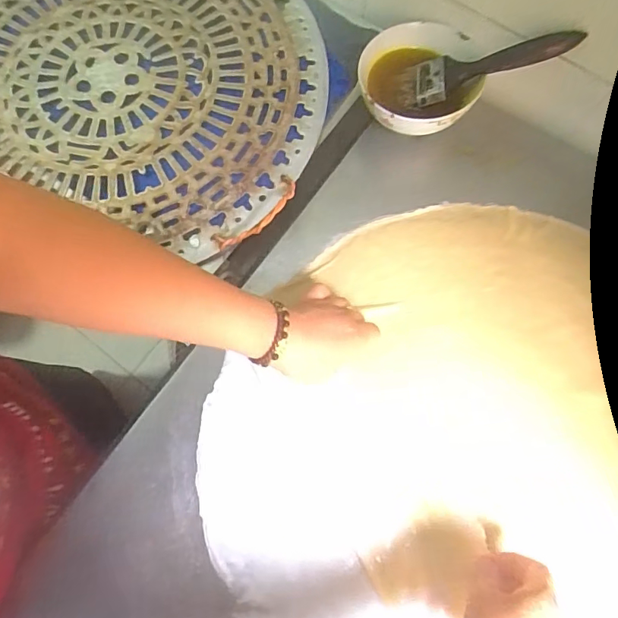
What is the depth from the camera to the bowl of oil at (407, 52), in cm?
57.7
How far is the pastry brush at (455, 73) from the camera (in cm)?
53.9
